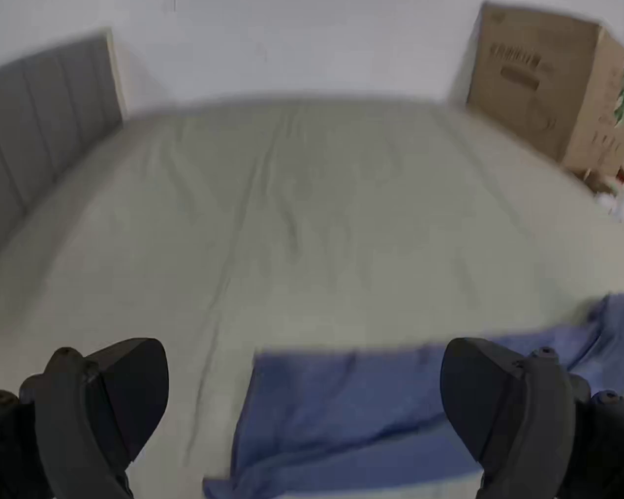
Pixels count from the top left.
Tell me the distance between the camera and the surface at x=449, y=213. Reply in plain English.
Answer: From the viewpoint of this photo, the surface at x=449, y=213 is 0.461 m away.
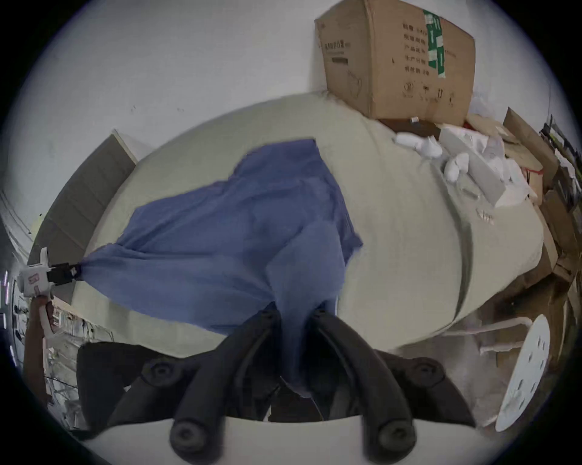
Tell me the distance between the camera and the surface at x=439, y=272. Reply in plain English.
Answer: From the viewpoint of this photo, the surface at x=439, y=272 is 0.185 m away.
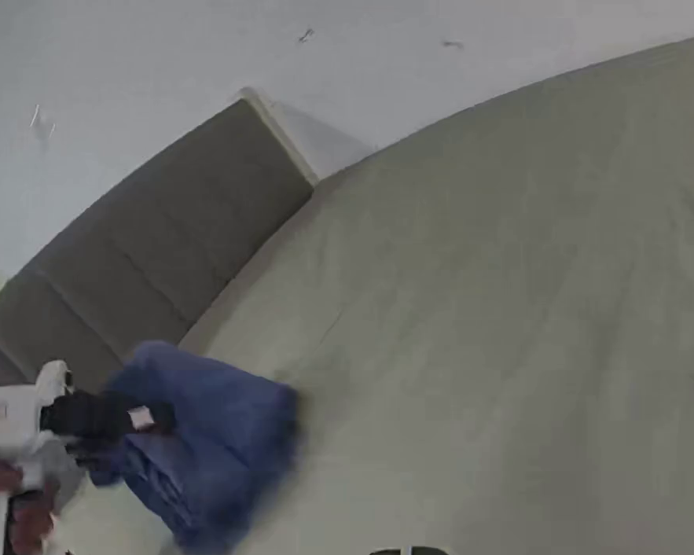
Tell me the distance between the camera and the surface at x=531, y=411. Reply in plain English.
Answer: From the viewpoint of this photo, the surface at x=531, y=411 is 0.254 m away.
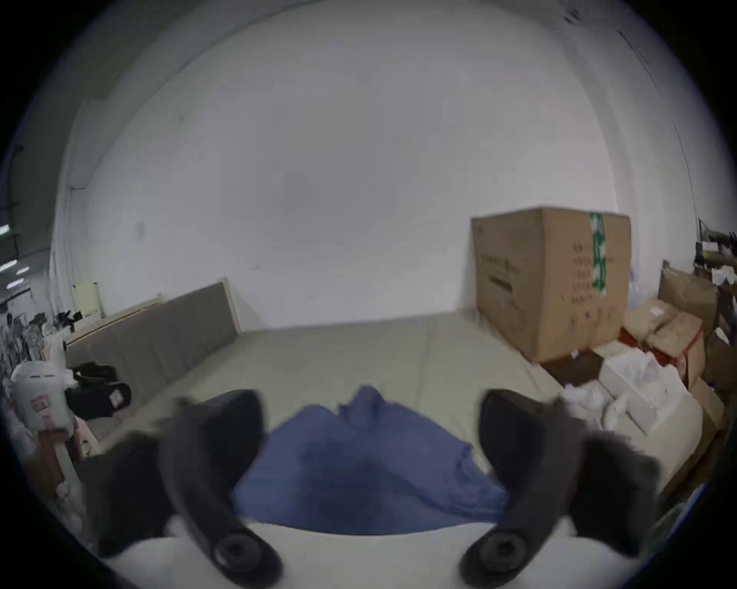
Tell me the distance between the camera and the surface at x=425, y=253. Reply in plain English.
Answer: From the viewpoint of this photo, the surface at x=425, y=253 is 1.110 m away.
